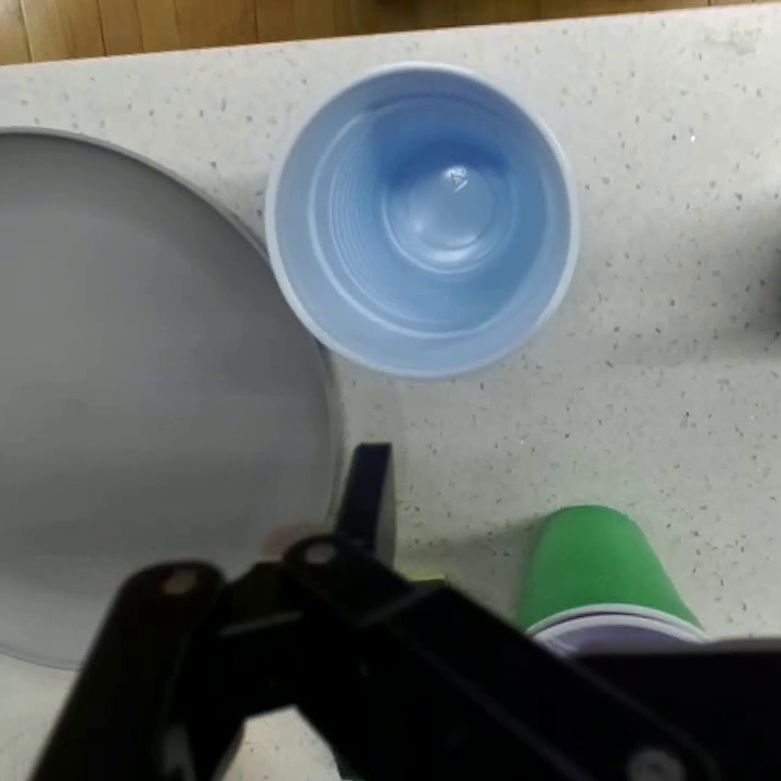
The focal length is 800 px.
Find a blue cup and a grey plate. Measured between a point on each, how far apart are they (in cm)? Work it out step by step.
Blue cup: pixel (420, 218), depth ≈ 35.0 cm
Grey plate: pixel (63, 383), depth ≈ 38.2 cm
Offset across the image ≈ 18.7 cm
Depth offset = 38.2 − 35.0 = 3.2 cm
Total distance = √(offset across the image² + depth offset²) = √(18.7² + 3.2²) = 19.0 cm
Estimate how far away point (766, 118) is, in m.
0.33
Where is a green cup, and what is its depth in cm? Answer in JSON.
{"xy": [593, 571], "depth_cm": 29.6}
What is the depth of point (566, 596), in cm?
27.6
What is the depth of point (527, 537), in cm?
38.8
